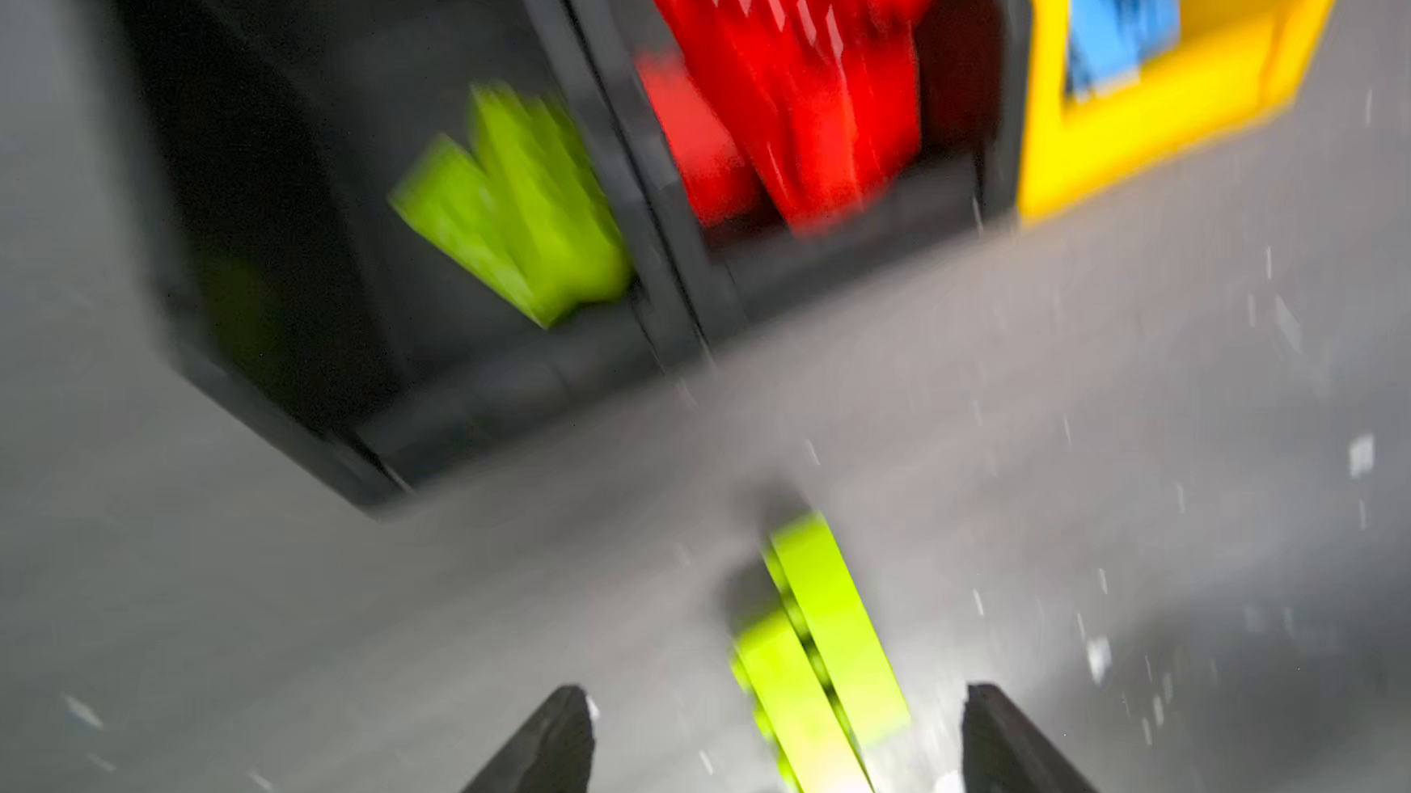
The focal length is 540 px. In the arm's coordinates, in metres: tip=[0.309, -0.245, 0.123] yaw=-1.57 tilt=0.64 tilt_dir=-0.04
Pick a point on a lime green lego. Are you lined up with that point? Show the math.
Lime green lego: at (807, 565)
Spot straight below the gripper: (756, 625)
Gap right in the image: about 0.016 m
Gap up in the image: about 0.018 m
Image right, in the arm's axes = (cos(yaw), sin(yaw)) = (cos(-1.57), sin(-1.57)) = (0.001, -1.000)
Image up, in the arm's axes = (-sin(yaw), cos(yaw)) = (1.000, 0.001)
Move = gap right * image right + gap up * image up = 0.016 * (0.001, -1.000) + 0.018 * (1.000, 0.001) = (0.018, -0.016) m
Goal = tip + move = (0.309, -0.245) + (0.018, -0.016) = (0.327, -0.261) m
Length of the move = sqrt(0.018^2 + (-0.016)^2) = 0.024 m
Lined up (within 0.02 m)? 0.024 >= 0.02, so no
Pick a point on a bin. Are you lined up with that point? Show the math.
Bin: at (294, 63)
Spot straight below the gripper: (756, 625)
Gap right in the image: about -0.179 m
Gap up in the image: about 0.194 m
Image right, in the arm's axes = (cos(yaw), sin(yaw)) = (cos(-1.57), sin(-1.57)) = (0.001, -1.000)
Image up, in the arm's axes = (-sin(yaw), cos(yaw)) = (1.000, 0.001)
Move = gap right * image right + gap up * image up = -0.179 * (0.001, -1.000) + 0.194 * (1.000, 0.001) = (0.194, 0.179) m
Goal = tip + move = (0.309, -0.245) + (0.194, 0.179) = (0.503, -0.066) m
Length of the move = sqrt(0.194^2 + 0.179^2) = 0.264 m
Lined up (within 0.02 m)? 0.264 >= 0.02, so no
